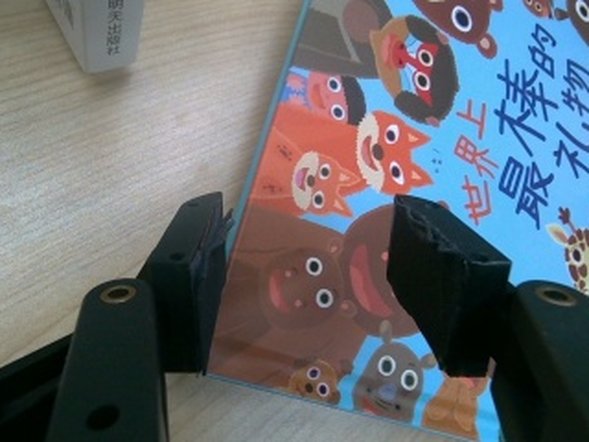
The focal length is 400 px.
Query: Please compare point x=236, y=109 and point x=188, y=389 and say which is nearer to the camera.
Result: point x=188, y=389
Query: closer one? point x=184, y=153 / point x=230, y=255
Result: point x=230, y=255
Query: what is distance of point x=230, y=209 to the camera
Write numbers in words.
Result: one hundred thirty-two millimetres
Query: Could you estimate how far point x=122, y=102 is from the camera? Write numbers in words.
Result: one hundred twenty-three millimetres
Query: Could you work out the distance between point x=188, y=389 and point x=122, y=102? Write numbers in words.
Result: ninety-one millimetres
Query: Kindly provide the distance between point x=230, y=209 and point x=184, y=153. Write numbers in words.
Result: twenty-four millimetres
